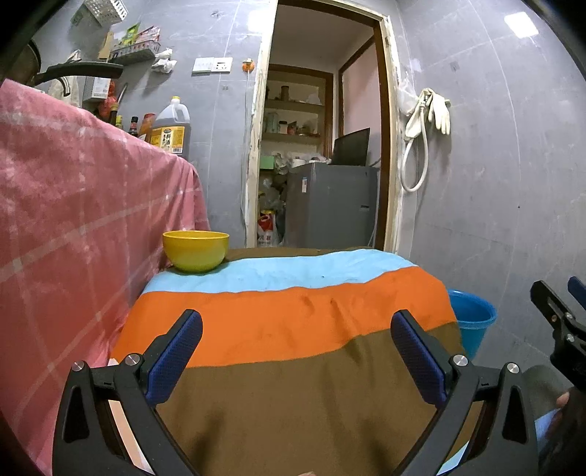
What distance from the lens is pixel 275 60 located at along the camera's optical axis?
173.0 centimetres

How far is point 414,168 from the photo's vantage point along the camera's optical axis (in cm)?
100.1

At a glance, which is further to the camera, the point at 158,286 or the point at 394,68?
the point at 394,68

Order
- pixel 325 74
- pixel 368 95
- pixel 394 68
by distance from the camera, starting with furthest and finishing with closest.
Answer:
pixel 325 74
pixel 368 95
pixel 394 68

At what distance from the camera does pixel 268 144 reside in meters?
2.06

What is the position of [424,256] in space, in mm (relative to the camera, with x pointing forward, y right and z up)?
(1004, 662, -47)

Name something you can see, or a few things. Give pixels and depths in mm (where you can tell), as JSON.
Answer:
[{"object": "yellow bowl", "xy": [196, 255], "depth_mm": 368}, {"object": "hose", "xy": [426, 159], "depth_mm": 883}, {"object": "open doorway", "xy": [322, 154], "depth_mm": 2161}, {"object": "blue bucket", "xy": [473, 319]}, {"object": "pink checked cloth", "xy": [73, 205]}]

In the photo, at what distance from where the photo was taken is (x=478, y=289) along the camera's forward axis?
2.174 ft

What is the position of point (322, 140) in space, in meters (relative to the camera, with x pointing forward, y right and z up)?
(2.145, 0.298, 1.113)

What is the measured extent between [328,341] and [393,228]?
39.46 inches

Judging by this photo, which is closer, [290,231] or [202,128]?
[202,128]

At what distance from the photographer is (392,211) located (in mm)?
1078

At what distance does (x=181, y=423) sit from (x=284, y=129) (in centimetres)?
233.3

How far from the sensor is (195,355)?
187 mm

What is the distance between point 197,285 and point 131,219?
5.97 inches

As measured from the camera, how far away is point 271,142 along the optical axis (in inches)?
81.28

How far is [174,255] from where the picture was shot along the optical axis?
36.2 cm

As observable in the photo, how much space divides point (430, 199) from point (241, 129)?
92.7cm
